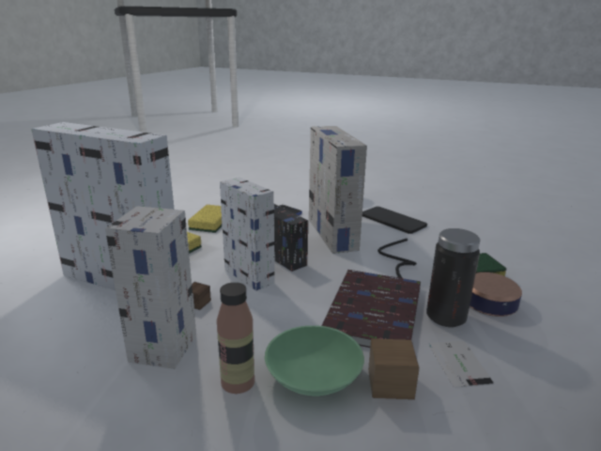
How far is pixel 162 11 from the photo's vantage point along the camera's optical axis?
1702mm

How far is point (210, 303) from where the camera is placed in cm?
74.0

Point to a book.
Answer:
(374, 307)

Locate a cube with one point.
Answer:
(392,369)

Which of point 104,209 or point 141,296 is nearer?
point 141,296

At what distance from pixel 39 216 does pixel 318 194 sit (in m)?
0.641

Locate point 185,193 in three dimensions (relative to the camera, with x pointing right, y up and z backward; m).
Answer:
(-0.302, 0.085, -1.213)

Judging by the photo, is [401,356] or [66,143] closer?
[401,356]

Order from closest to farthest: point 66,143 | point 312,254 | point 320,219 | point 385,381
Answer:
point 385,381 < point 66,143 < point 312,254 < point 320,219

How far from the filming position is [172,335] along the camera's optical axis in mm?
581

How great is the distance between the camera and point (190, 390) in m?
0.564

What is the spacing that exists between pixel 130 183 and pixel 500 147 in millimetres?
1467

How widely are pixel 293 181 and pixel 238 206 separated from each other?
1.891 ft

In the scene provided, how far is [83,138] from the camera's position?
0.672 m

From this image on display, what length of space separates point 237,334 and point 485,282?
0.431 meters

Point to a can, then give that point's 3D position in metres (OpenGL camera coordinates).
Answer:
(495,295), at (0.298, -0.107, -0.707)

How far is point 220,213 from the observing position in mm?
1022

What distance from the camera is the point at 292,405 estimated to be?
545 mm

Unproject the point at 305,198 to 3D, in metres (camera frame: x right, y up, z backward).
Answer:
(0.013, 0.069, -1.186)

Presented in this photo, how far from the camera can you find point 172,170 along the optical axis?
4.574ft
